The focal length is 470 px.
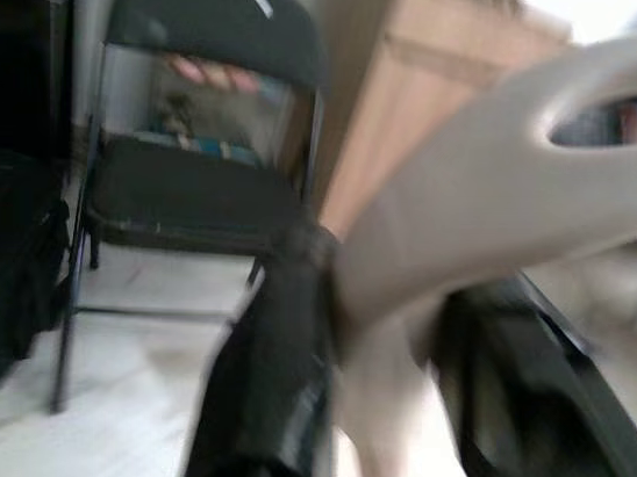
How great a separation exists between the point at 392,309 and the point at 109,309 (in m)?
0.848

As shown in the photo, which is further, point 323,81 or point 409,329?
point 323,81

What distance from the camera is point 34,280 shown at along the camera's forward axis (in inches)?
32.58

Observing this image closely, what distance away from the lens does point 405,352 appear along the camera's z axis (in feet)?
0.254

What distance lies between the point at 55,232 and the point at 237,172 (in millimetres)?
377

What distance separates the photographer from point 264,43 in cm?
89.6

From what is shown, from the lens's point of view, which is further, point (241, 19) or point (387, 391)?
point (241, 19)

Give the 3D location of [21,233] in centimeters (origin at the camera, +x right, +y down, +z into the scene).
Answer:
(-52.4, -0.8, 81.9)

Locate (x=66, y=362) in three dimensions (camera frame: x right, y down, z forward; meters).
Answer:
(-0.432, 0.213, 0.799)

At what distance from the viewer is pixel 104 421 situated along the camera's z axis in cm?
81.9

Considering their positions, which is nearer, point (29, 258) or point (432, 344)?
point (432, 344)

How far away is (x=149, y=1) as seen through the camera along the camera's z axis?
804 mm

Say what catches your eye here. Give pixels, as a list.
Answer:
- beige looped handle [519, 186]

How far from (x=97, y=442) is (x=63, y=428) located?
0.063 meters

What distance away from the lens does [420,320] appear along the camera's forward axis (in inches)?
2.92

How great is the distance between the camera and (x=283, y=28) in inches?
35.64

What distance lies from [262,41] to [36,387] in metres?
0.759

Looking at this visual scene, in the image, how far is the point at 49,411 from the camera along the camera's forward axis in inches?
31.81
